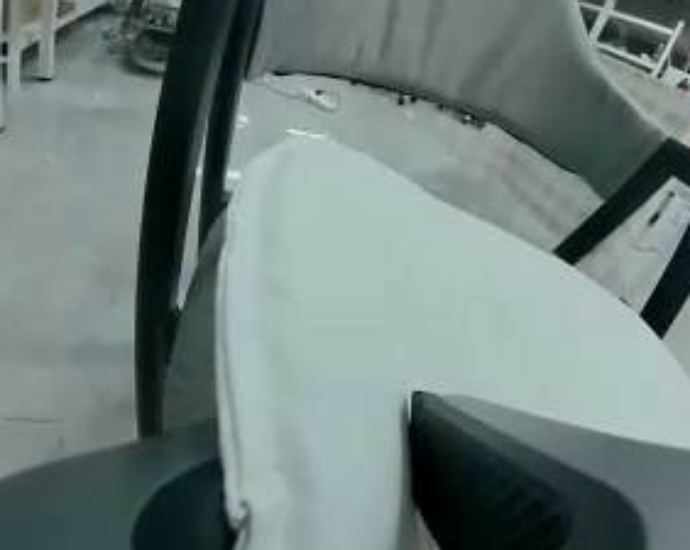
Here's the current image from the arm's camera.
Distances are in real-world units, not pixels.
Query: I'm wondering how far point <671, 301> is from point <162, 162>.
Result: Straight line: 48.1 centimetres.
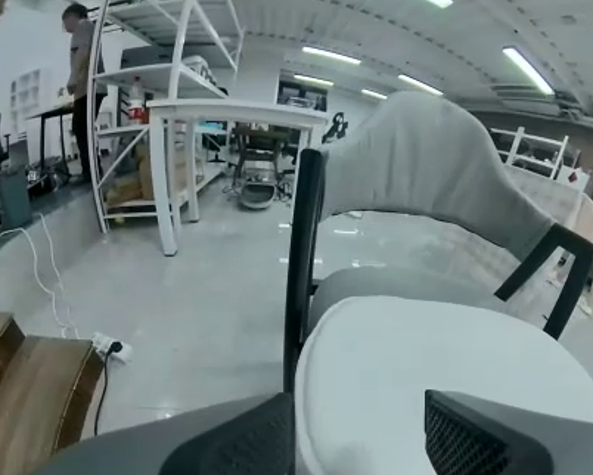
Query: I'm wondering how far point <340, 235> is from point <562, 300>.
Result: Straight line: 156.9 centimetres.
